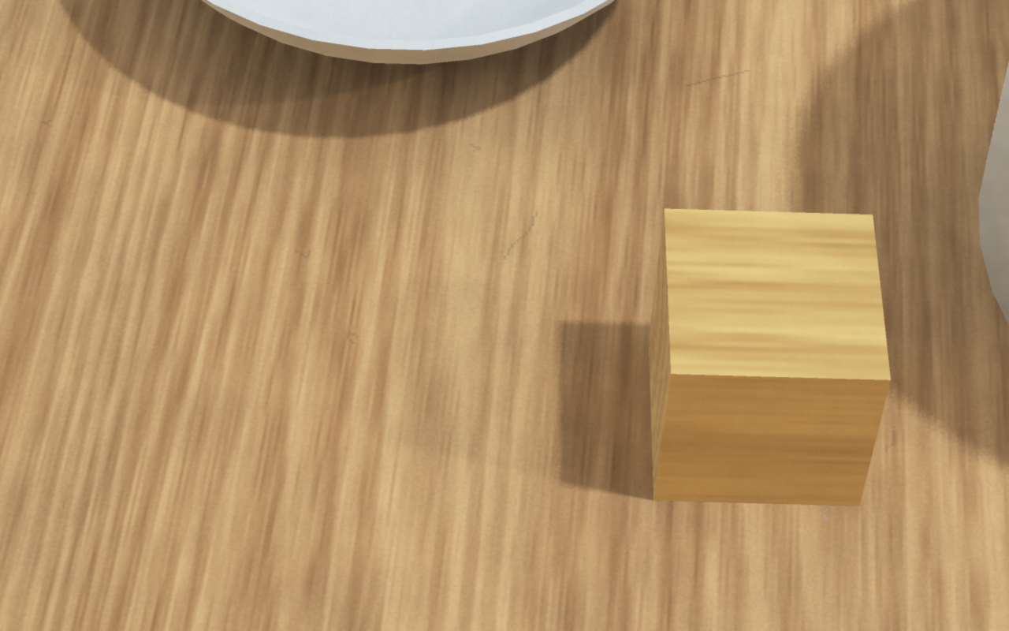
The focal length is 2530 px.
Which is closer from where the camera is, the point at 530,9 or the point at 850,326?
the point at 850,326

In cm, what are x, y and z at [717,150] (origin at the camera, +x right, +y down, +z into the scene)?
(5.1, -4.0, 60.8)

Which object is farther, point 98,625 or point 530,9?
point 530,9

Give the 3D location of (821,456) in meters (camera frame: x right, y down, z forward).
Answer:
(0.066, 0.029, 0.529)

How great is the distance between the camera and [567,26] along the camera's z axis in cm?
59.2

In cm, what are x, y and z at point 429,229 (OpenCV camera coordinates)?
(-1.8, -2.0, 58.9)

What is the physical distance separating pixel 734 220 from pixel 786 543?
69mm

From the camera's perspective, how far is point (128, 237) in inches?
23.00

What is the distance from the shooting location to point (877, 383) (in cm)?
51.0

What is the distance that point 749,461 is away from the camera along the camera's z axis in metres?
0.531

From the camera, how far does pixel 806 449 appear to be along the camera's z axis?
527 mm

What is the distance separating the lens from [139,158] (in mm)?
600

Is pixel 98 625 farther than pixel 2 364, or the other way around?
pixel 2 364

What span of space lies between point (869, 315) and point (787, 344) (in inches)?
0.75

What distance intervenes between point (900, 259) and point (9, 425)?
0.207 metres

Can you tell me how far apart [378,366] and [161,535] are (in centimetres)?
6.4

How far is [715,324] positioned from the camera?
1.694 feet

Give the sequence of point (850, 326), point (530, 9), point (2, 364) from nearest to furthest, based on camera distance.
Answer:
point (850, 326) < point (2, 364) < point (530, 9)

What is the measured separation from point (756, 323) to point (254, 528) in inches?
4.50

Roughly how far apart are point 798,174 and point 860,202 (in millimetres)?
16

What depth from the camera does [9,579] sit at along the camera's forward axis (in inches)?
20.65

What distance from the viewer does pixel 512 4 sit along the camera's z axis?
24.86 inches

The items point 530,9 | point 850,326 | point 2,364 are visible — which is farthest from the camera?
point 530,9
